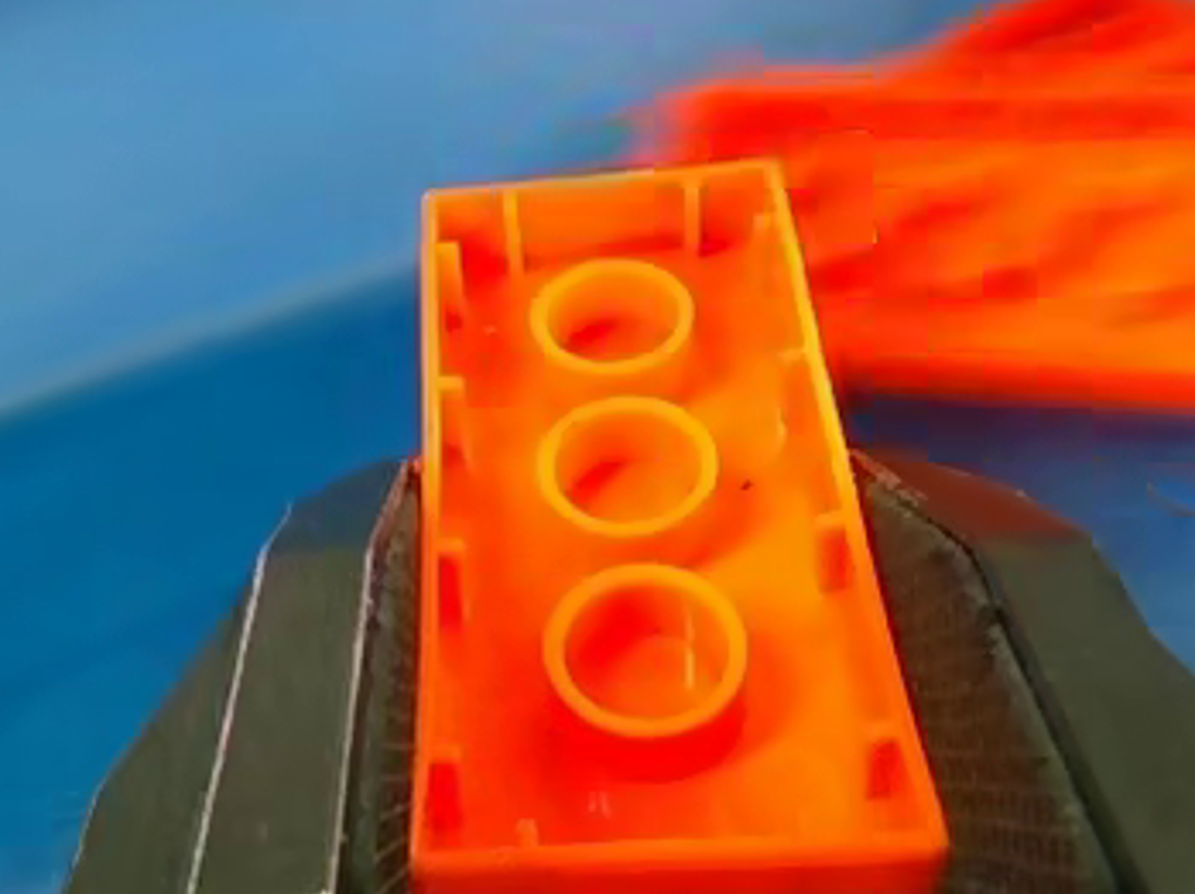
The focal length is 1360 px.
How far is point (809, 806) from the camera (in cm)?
7.8
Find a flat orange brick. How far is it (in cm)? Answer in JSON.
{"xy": [659, 549], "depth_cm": 8.9}
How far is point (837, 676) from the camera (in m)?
0.081
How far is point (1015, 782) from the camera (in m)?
0.066
